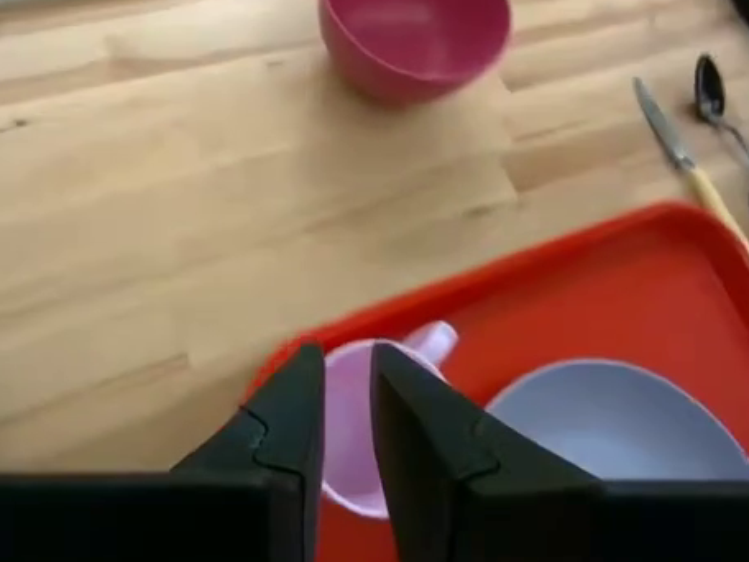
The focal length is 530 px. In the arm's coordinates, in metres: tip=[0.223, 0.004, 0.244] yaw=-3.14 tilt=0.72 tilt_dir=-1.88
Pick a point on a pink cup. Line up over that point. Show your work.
Pink cup: pixel (353, 488)
Spot straight below the gripper: (219, 432)
Error right in the image ≈ 0.059 m
Error up in the image ≈ -0.030 m
Image right, in the arm's axes = (cos(yaw), sin(yaw)) = (cos(-3.14), sin(-3.14)) = (-1.000, -0.002)
Image up, in the arm's axes = (-sin(yaw), cos(yaw)) = (0.002, -1.000)
Move = error right × image right + error up × image up = 0.059 × (-1.000, -0.002) + (-0.030) × (0.002, -1.000) = (-0.059, 0.030) m
New position = tip + move = (0.223, 0.004) + (-0.059, 0.030) = (0.164, 0.034) m
Length of the move = √((-0.059)² + 0.030²) = 0.066 m
Lined up before moving (within 0.02 m)? 0.066 ≥ 0.02, so no
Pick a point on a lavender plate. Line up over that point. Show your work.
Lavender plate: pixel (590, 406)
Spot straight below the gripper: (219, 432)
Error right in the image ≈ 0.261 m
Error up in the image ≈ 0.019 m
Image right, in the arm's axes = (cos(yaw), sin(yaw)) = (cos(-3.14), sin(-3.14)) = (-1.000, -0.002)
Image up, in the arm's axes = (-sin(yaw), cos(yaw)) = (0.002, -1.000)
Move = error right × image right + error up × image up = 0.261 × (-1.000, -0.002) + 0.019 × (0.002, -1.000) = (-0.261, -0.020) m
New position = tip + move = (0.223, 0.004) + (-0.261, -0.020) = (-0.038, -0.016) m
Length of the move = √((-0.261)² + (-0.020)²) = 0.262 m
Lined up before moving (within 0.02 m)? 0.262 ≥ 0.02, so no
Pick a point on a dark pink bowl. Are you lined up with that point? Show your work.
Dark pink bowl: pixel (416, 30)
Spot straight below the gripper: (219, 432)
Error right in the image ≈ 0.147 m
Error up in the image ≈ 0.330 m
Image right, in the arm's axes = (cos(yaw), sin(yaw)) = (cos(-3.14), sin(-3.14)) = (-1.000, -0.002)
Image up, in the arm's axes = (-sin(yaw), cos(yaw)) = (0.002, -1.000)
Move = error right × image right + error up × image up = 0.147 × (-1.000, -0.002) + 0.330 × (0.002, -1.000) = (-0.146, -0.330) m
New position = tip + move = (0.223, 0.004) + (-0.146, -0.330) = (0.077, -0.326) m
Length of the move = √((-0.146)² + (-0.330)²) = 0.361 m
Lined up (within 0.02 m)? 0.361 ≥ 0.02, so no
